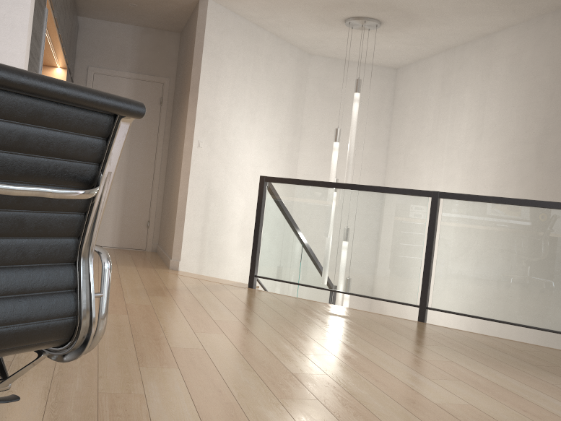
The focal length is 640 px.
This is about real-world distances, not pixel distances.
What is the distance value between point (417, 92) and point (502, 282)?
3.81 meters

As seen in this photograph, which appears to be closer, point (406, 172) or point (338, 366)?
point (338, 366)

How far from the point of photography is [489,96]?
21.3 ft

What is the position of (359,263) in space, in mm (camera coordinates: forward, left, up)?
(5217, -634, -431)

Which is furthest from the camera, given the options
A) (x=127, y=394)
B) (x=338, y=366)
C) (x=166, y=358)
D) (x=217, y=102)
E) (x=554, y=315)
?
(x=217, y=102)

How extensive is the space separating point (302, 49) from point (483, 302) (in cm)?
438

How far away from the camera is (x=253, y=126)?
7.23m

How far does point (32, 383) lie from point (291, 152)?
5894 millimetres

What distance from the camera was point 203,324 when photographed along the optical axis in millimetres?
3910

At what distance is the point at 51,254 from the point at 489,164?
5662 mm

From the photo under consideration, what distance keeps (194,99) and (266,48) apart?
1435 mm

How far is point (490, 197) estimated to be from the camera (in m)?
4.73

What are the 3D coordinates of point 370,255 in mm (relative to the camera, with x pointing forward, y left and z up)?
(5171, -720, -364)

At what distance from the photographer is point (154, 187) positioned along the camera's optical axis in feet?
25.4

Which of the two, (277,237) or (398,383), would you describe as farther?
(277,237)

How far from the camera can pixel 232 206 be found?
701 centimetres

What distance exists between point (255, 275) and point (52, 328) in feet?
14.2

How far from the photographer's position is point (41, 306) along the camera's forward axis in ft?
4.33

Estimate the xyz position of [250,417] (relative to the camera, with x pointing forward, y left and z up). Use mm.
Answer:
(2383, 111, -767)

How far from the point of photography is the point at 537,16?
19.2 feet

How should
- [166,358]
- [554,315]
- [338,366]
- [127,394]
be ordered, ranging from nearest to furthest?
[127,394], [166,358], [338,366], [554,315]

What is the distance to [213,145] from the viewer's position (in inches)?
259

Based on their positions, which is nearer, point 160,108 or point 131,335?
point 131,335
